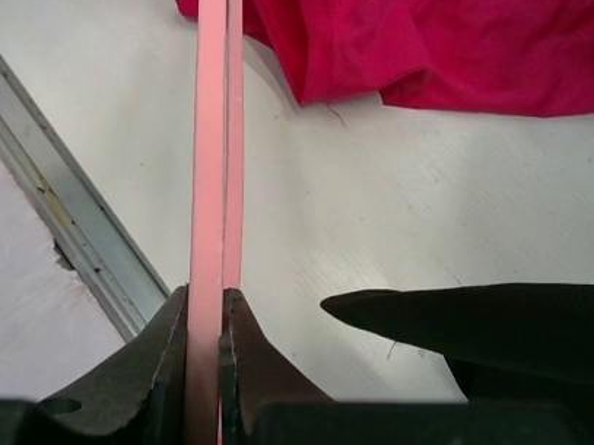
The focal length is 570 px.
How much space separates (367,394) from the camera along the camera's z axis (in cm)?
36.9

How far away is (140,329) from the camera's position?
37.9 cm

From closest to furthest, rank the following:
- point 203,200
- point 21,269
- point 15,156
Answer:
1. point 203,200
2. point 21,269
3. point 15,156

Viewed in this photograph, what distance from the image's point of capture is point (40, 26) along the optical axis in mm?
434

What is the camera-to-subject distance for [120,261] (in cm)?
39.1

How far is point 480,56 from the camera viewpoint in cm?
42.2

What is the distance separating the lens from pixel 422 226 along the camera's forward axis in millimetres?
399

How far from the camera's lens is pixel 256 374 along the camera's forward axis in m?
0.088

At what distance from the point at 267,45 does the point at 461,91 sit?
144 mm

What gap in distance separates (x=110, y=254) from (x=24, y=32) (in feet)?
0.644

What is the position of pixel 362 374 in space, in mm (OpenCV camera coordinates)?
(42, 98, 373)

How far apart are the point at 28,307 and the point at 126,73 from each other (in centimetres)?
18.7

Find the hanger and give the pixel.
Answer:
(216, 95)

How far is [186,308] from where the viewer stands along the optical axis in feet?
0.404

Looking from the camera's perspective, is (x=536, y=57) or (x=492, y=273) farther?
(x=536, y=57)

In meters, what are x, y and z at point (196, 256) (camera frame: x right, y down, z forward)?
(-0.021, 0.007, 0.117)

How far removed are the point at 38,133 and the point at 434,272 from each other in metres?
0.303

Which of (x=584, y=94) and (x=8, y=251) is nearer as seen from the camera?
(x=8, y=251)
